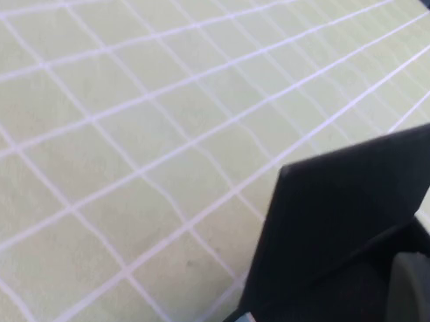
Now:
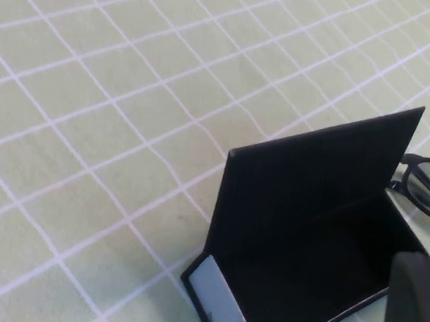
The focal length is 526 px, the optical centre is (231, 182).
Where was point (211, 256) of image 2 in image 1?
[248, 314]
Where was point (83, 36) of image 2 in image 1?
[49, 40]
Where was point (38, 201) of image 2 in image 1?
[7, 254]
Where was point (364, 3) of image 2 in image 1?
[342, 16]
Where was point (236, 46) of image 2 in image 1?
[225, 57]
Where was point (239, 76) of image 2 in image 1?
[232, 90]
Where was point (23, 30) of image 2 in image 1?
out of view
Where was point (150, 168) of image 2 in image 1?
[147, 203]
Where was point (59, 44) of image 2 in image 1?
[20, 49]
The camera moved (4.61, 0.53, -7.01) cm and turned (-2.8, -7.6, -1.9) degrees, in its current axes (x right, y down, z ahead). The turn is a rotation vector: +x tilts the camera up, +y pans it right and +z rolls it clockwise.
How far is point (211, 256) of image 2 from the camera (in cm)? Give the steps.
Match in image 1: (248, 314)
Lens distortion: small
With the camera's turn undone = (248, 314) rotated by (2.8, 7.6, 1.9) degrees = (314, 290)
Shift in x = 314 - 211 = 103 px
Pixels from centre = 314 - 231 = 83 px
Depth = (focal length · move right - pixels from centre · move ahead) / shift = (526 · 4.61 - 83 · (-7.01)) / 103 = (2424.86 - (-581.83)) / 103 = 3006.69 / 103 = 29.2 cm
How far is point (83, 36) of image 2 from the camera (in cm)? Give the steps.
Match in image 1: (49, 40)
Lens distortion: small
With the camera's turn undone = (49, 40) rotated by (2.8, 7.6, 1.9) degrees = (127, 13)
Shift in x = 127 - 83 = 44 px
Pixels from centre = 127 - 231 = -104 px
Depth = (focal length · move right - pixels from centre · move ahead) / shift = (526 · 4.61 - (-104) · (-7.01)) / 44 = (2424.86 - 729.04) / 44 = 1695.82 / 44 = 38.5 cm
